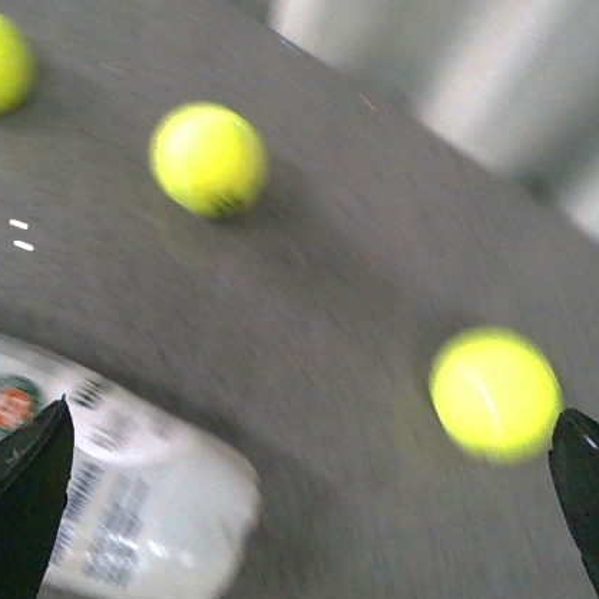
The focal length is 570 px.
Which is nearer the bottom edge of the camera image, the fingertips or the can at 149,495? The can at 149,495 is nearer the bottom of the camera image than the fingertips.
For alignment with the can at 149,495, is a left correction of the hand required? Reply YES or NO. YES
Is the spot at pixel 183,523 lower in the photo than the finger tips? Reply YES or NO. YES.
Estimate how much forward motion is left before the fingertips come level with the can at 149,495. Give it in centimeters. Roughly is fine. It's 8 centimeters.
